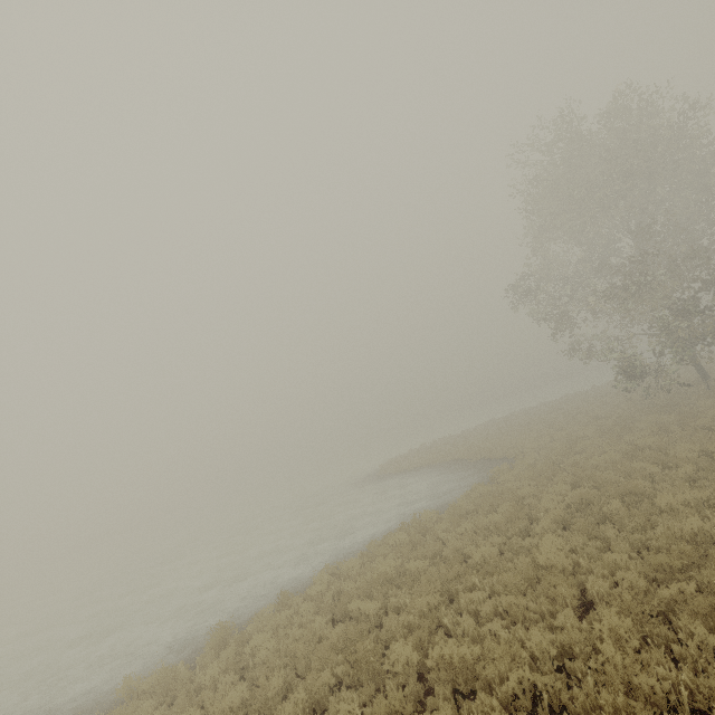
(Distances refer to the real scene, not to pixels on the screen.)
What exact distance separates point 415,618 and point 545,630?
274 centimetres

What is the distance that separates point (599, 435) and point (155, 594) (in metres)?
23.7

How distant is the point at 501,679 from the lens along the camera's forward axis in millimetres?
5570

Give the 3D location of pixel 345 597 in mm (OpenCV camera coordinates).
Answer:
(-312, 6384, 9523)

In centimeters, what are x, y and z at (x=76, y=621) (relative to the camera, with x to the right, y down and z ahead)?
(-1399, 1315, 1780)

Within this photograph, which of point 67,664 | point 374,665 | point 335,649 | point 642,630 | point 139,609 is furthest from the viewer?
point 139,609

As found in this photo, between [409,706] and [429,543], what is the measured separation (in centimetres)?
675

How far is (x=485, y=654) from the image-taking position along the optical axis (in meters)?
6.07

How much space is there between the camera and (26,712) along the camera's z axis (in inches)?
403

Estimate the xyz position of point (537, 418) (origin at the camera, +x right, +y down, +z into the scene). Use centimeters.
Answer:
(1408, 475, 2789)

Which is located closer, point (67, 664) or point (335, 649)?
point (335, 649)

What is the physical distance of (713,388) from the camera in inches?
746

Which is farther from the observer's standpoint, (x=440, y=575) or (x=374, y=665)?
(x=440, y=575)

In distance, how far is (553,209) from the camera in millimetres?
23203

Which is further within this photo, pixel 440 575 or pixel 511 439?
pixel 511 439

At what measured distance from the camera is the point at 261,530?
81.3ft

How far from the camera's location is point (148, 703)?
7871mm

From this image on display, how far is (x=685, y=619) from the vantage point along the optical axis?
5.38 metres

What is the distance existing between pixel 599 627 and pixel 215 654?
8.90 m

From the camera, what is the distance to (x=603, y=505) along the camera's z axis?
1017cm

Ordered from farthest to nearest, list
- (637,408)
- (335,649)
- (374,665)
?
(637,408)
(335,649)
(374,665)
